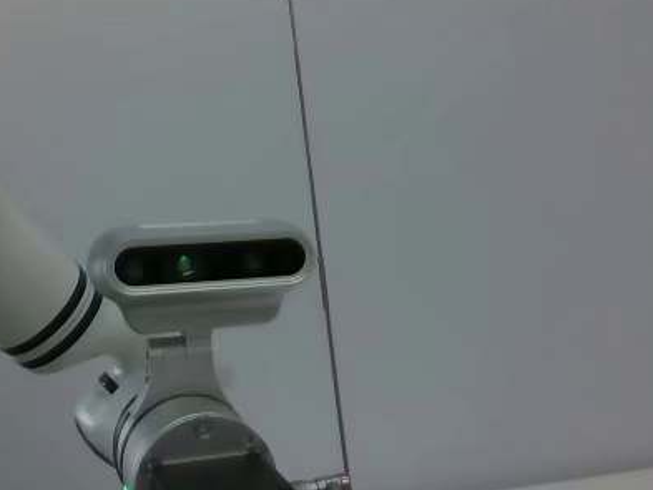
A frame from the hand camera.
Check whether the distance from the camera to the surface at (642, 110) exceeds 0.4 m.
yes
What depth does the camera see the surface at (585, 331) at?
0.869 m
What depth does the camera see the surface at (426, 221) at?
0.847 m
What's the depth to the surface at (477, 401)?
0.857 m
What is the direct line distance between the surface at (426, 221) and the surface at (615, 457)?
0.259 m
